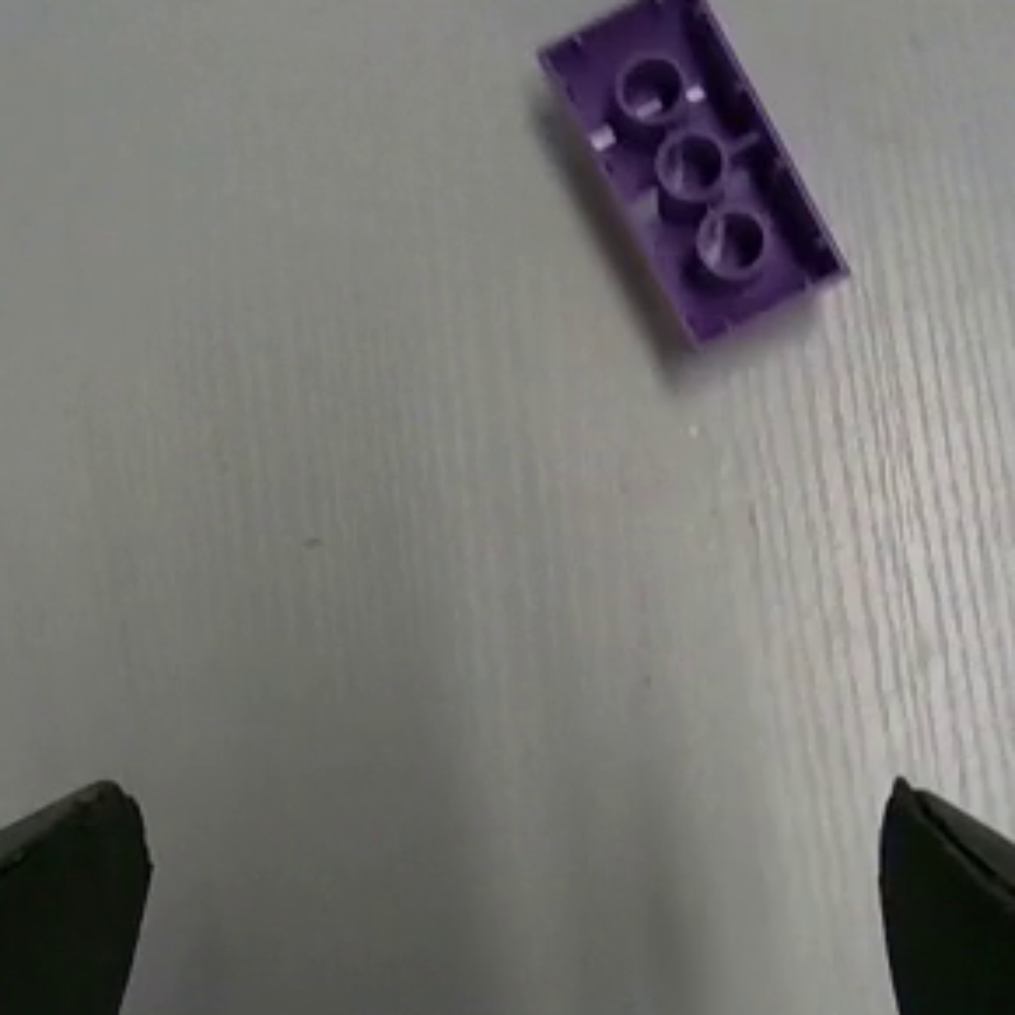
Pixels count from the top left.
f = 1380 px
The width of the purple brick is 31 mm.
The depth of the purple brick is 248 mm.
The longest measurement of the purple brick is around 62 mm.
